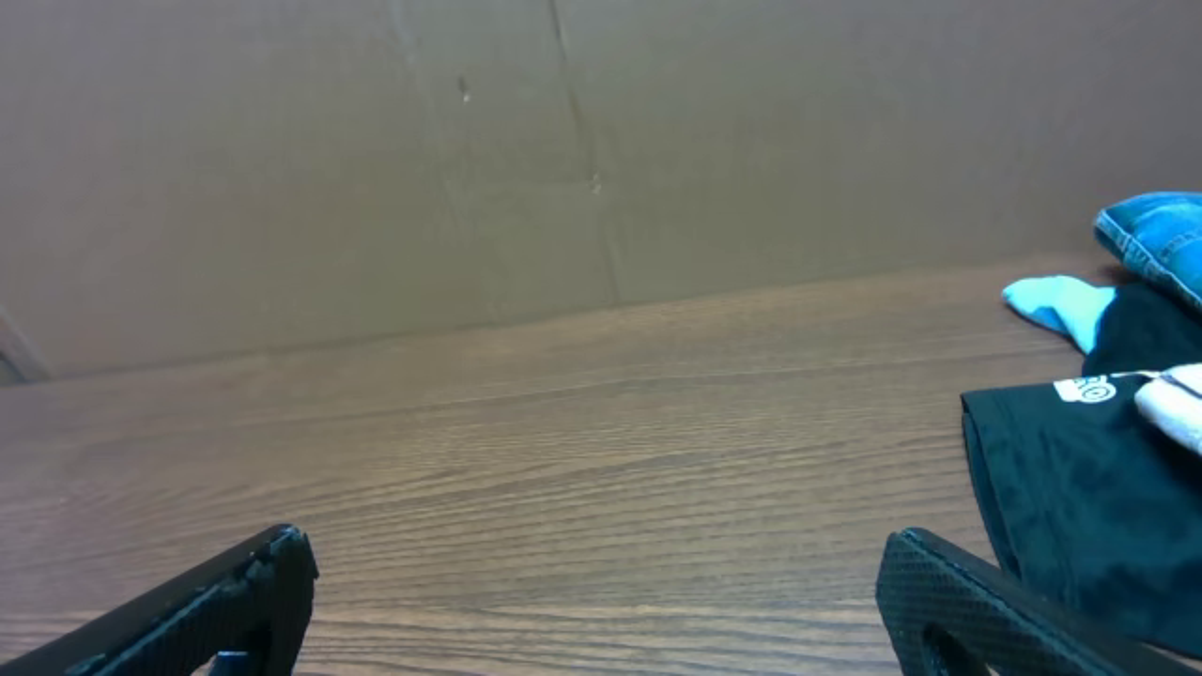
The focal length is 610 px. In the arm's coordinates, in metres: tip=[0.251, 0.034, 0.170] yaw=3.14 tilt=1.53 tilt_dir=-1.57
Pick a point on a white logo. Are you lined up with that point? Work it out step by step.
White logo: pixel (1086, 391)
Spot straight below the gripper: below the image
Offset right in the image ≈ 0.251 m
Offset up in the image ≈ 0.225 m
Image right, in the arm's axes = (cos(yaw), sin(yaw)) = (cos(3.14), sin(3.14)) = (-1.000, 0.002)
Image up, in the arm's axes = (-sin(yaw), cos(yaw)) = (-0.002, -1.000)
Move = offset right · image right + offset up · image up = 0.251 · (-1.000, 0.002) + 0.225 · (-0.002, -1.000) = (-0.251, -0.224) m
New position = tip + move = (0.251, 0.034) + (-0.251, -0.224) = (0.000, -0.190) m
Length of the move = √((-0.251)² + (-0.224)²) = 0.336 m
Lined up (within 0.02 m)? 0.336 ≥ 0.02, so no
